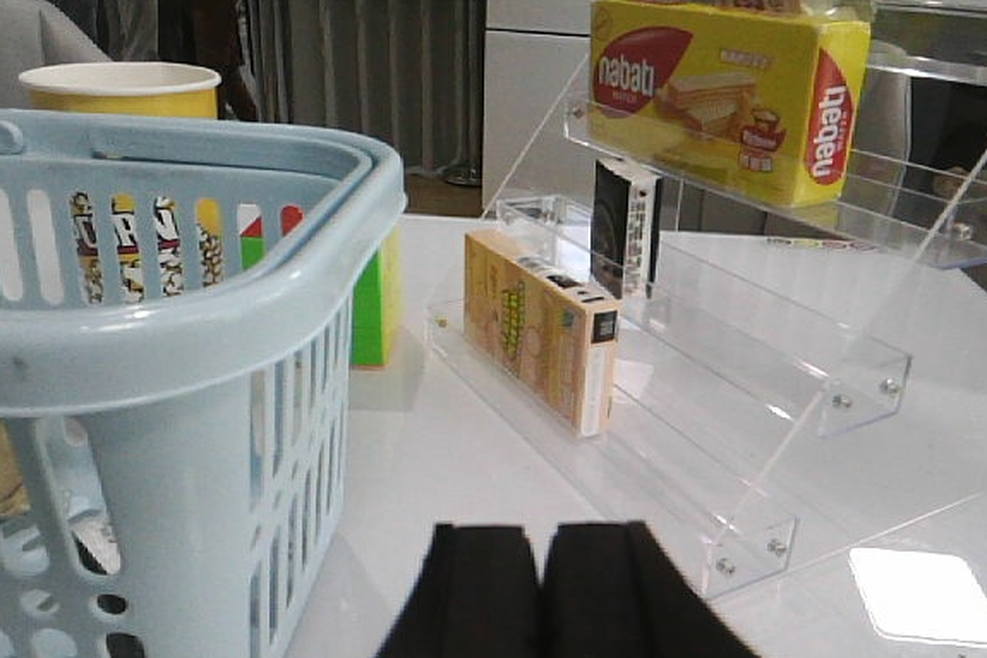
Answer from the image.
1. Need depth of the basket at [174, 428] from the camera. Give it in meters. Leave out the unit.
0.208
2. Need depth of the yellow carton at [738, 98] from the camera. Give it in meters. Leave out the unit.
0.460
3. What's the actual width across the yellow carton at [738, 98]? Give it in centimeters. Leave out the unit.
9.1
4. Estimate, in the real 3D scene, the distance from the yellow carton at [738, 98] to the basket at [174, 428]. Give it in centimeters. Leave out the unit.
35.9
